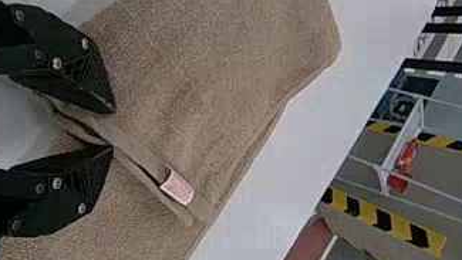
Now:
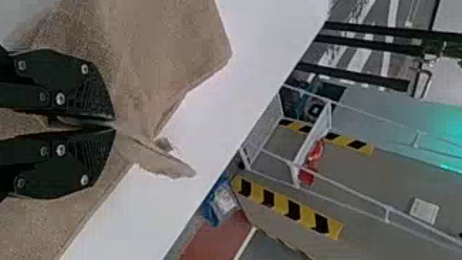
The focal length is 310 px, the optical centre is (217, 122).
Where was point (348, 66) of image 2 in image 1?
[438, 55]
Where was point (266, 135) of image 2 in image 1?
hidden
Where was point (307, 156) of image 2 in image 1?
[398, 160]
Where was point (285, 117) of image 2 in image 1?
[370, 117]
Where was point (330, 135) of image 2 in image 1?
[423, 136]
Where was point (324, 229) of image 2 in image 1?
[423, 243]
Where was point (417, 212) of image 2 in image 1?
out of view
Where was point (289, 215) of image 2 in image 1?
[378, 225]
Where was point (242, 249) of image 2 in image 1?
[323, 259]
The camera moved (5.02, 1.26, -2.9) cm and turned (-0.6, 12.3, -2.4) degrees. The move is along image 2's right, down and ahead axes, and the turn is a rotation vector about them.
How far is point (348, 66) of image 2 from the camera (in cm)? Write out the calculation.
Match in image 1: (438, 55)
Lens distortion: small
Corrected for the turn = (438, 55) rotated by (0.6, -12.3, 2.4) degrees = (352, 66)
Parallax in x = 352 - 348 = 4 px, too small to triangulate
Estimated depth ≈ 385.1 cm
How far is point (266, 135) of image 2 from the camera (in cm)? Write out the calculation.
Match in image 1: hidden, so can't triangulate
Estimated depth ≈ 236.0 cm
